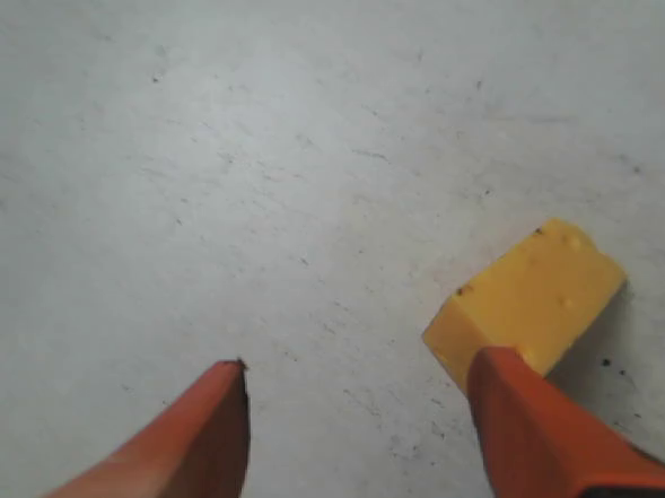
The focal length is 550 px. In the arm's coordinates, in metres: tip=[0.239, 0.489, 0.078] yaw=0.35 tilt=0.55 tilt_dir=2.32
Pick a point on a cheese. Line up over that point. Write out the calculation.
Cheese: pixel (531, 294)
Where the gripper would land: (411, 373)
Gap right in the image ≈ 0.040 m
Gap up in the image ≈ 0.027 m
Image right, in the arm's axes = (cos(yaw), sin(yaw)) = (cos(0.35), sin(0.35)) = (0.939, 0.343)
Image up, in the arm's axes = (-sin(yaw), cos(yaw)) = (-0.343, 0.939)
Move = gap right × image right + gap up × image up = 0.040 × (0.939, 0.343) + 0.027 × (-0.343, 0.939) = (0.028, 0.039) m
Goal = tip + move = (0.239, 0.489) + (0.028, 0.039) = (0.267, 0.528) m
Length of the move = √(0.028² + 0.039²) = 0.048 m
Lined up before moving (within 0.02 m)? 0.048 ≥ 0.02, so no
